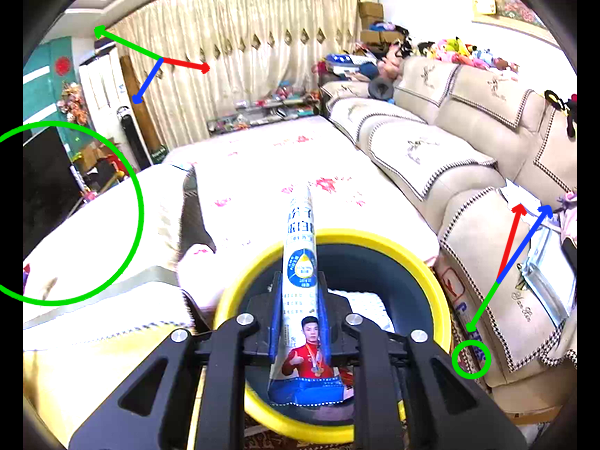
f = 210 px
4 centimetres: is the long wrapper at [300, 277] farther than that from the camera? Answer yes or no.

yes

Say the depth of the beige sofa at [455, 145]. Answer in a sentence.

The camera is separated from the beige sofa at [455, 145] by 81.0 centimetres.

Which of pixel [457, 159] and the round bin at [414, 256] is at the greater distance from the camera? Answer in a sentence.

Comparing the round bin at [414, 256] and pixel [457, 159], the more distant object is pixel [457, 159].

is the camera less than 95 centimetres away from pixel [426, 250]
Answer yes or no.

yes

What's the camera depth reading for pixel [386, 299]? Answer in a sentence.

From the lens, pixel [386, 299] is about 25.7 centimetres away.

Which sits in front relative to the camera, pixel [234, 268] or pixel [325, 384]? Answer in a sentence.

The nearer to the camera, of pixel [234, 268] and pixel [325, 384], is pixel [325, 384].

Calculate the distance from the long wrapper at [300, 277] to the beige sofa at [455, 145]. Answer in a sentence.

The beige sofa at [455, 145] lies at a distance from the long wrapper at [300, 277] of about 115.1 centimetres.

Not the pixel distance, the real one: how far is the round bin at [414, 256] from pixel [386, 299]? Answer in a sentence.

The distance from the round bin at [414, 256] to pixel [386, 299] is 7.8 centimetres.

